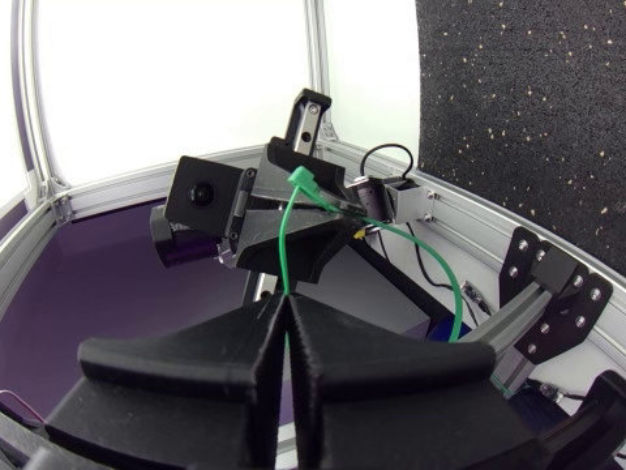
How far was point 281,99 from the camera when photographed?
0.716 meters

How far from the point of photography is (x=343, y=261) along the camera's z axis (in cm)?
207.6

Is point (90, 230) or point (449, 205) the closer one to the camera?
point (449, 205)

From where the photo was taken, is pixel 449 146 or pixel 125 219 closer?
pixel 449 146

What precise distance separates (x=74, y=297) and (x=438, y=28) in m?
2.498

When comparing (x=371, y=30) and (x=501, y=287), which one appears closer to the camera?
(x=501, y=287)

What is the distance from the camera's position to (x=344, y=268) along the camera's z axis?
6.602ft

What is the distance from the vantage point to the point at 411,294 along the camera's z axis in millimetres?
1713

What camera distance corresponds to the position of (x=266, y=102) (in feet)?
2.312

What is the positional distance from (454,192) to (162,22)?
72.0 centimetres

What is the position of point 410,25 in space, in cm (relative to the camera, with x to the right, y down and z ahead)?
(17.3, -35.0, 39.2)

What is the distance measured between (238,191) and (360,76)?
0.531m

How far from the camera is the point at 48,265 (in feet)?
6.354

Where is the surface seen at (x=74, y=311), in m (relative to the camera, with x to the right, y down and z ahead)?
(-1.648, 0.568, 1.535)

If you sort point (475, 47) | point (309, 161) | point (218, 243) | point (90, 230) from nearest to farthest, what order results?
point (309, 161), point (218, 243), point (475, 47), point (90, 230)

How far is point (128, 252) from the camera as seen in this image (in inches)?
88.33

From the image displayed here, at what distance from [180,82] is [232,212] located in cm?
60.0

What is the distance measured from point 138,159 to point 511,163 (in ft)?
2.491

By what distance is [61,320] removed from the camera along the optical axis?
143.7cm

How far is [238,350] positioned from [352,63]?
677 mm

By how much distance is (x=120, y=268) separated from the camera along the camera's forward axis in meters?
2.026

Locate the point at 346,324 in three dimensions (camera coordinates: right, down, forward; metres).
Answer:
(0.008, 0.022, 0.071)

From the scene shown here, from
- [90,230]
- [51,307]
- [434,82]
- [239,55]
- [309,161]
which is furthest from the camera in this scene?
[90,230]
